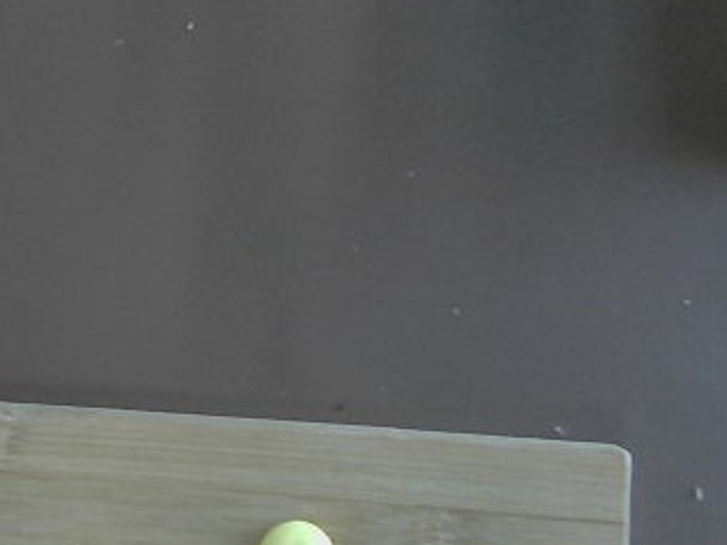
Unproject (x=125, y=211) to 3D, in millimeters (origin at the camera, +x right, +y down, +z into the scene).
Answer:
(-76, -19, 315)

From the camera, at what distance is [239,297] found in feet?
1.01

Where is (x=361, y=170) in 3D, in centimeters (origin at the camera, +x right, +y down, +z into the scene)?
(-0.1, -3.1, 30.8)

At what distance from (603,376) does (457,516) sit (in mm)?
60

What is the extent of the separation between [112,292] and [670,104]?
0.18 meters

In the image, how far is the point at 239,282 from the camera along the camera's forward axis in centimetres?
30.9

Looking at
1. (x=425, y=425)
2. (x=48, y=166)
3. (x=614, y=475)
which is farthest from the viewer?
(x=48, y=166)

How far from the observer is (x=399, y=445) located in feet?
0.93

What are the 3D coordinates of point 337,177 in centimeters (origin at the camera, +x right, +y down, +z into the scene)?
(-0.8, -3.0, 30.8)

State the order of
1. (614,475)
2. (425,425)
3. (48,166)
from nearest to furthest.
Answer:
1. (614,475)
2. (425,425)
3. (48,166)

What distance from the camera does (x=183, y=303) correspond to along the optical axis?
31.0 cm

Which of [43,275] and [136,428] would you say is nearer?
[136,428]

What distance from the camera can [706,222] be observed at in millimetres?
295

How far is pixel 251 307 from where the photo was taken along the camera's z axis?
30.7 centimetres

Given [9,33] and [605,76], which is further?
[9,33]

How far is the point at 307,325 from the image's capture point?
0.30 metres

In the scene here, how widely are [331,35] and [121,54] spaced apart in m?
0.07

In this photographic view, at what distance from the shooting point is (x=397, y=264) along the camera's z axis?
30.4 centimetres

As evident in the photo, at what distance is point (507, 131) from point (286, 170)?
6.9 cm

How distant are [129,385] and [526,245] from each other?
0.13 metres

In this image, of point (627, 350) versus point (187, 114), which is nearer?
point (627, 350)

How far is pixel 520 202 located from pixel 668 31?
0.07 m

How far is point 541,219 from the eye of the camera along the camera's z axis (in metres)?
0.30
